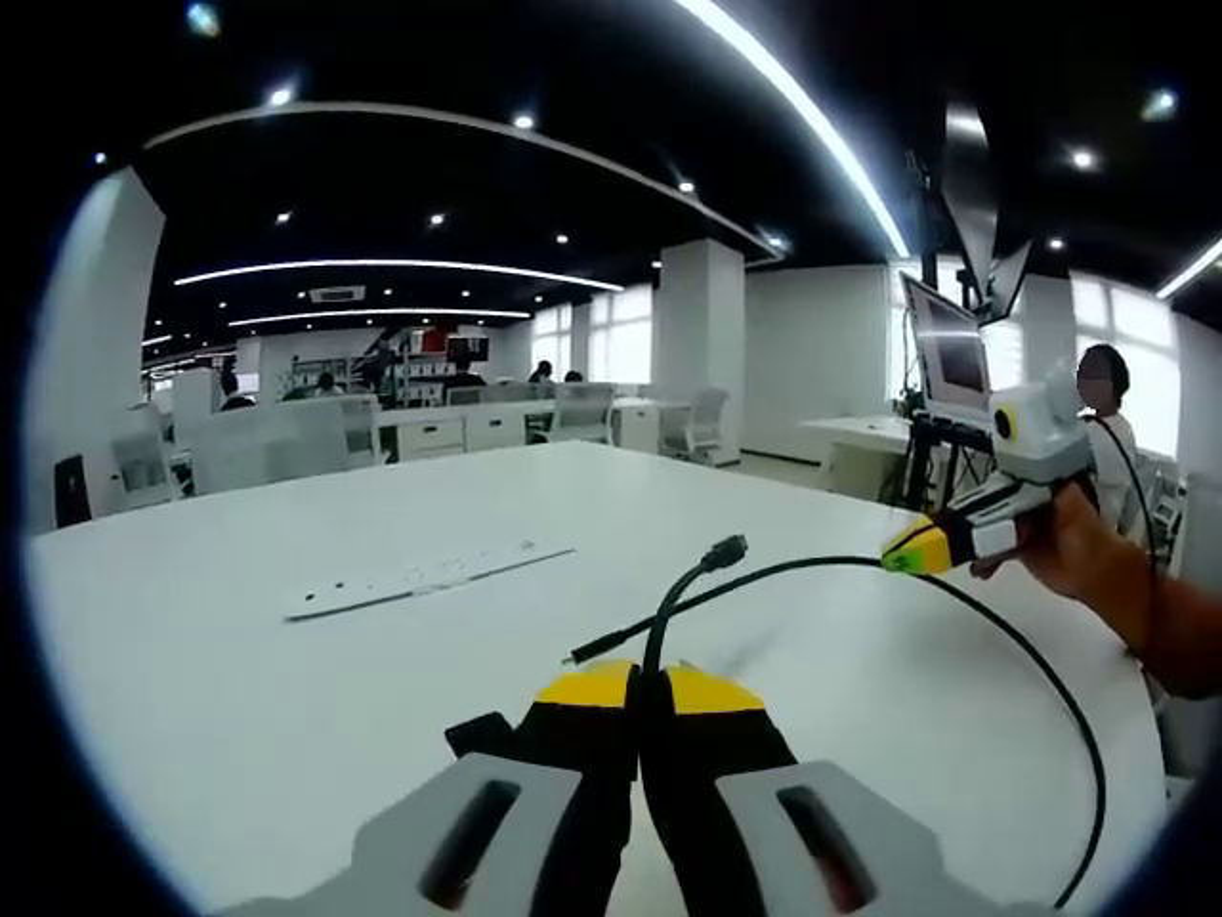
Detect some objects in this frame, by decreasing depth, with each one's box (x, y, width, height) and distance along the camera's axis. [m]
1. computer monitor: [447, 336, 42, 27], 4.859 m
2. shelving unit: [277, 357, 84, 42], 4.497 m
3. white office chair: [483, 382, 57, 21], 3.689 m
4. white office chair: [447, 386, 38, 21], 3.675 m
5. white office chair: [661, 388, 68, 76], 3.391 m
6. white desk: [376, 397, 313, 65], 3.058 m
7. white office chair: [540, 384, 75, 59], 2.579 m
8. white desk: [798, 415, 111, 86], 1.993 m
9. white office chair: [332, 394, 50, 76], 1.676 m
10. computer monitor: [903, 275, 88, 149], 0.559 m

